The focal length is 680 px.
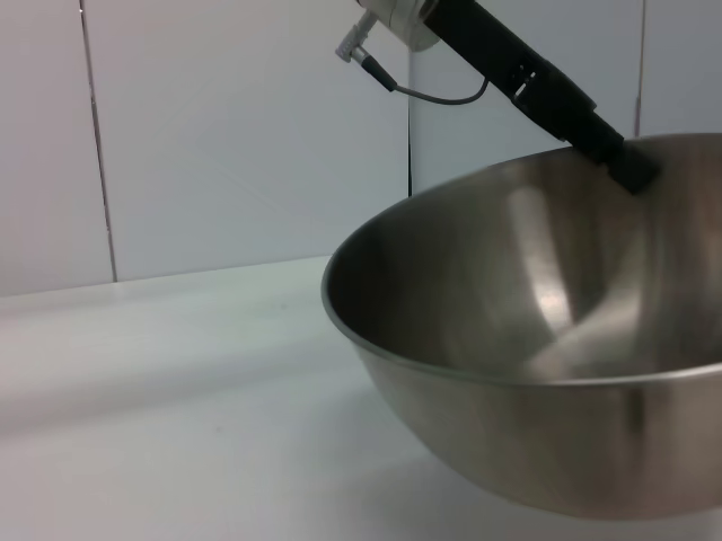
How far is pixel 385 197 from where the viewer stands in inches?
38.10

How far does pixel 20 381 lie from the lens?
0.525m

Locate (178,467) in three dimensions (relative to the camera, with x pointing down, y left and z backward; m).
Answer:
(0.112, 0.109, -0.395)

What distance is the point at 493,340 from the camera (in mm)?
412

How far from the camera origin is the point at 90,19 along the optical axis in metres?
0.756

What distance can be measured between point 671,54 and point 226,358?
0.450 m

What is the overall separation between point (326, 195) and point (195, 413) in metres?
0.508

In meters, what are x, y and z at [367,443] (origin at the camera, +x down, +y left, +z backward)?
(0.105, 0.001, -0.419)

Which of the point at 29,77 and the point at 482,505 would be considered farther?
the point at 29,77

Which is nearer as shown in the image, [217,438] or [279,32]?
[217,438]

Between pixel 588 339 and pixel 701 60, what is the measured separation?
0.953 ft

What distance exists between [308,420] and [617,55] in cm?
46.6

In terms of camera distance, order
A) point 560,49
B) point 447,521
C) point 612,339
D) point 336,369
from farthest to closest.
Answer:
1. point 560,49
2. point 336,369
3. point 612,339
4. point 447,521

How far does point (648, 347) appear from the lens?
15.25 inches

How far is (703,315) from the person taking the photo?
377mm

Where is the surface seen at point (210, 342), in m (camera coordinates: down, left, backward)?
(0.062, 0.140, -0.607)

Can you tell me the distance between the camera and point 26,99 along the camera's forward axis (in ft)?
2.456

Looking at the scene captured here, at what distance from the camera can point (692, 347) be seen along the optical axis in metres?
0.372

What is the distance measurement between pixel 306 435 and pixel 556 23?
1.631ft

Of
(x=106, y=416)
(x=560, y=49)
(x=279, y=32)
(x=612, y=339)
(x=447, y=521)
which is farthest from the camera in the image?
(x=279, y=32)

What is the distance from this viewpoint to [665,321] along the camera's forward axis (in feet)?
1.280

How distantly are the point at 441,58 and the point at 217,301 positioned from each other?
0.423 metres

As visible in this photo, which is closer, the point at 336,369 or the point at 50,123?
the point at 336,369
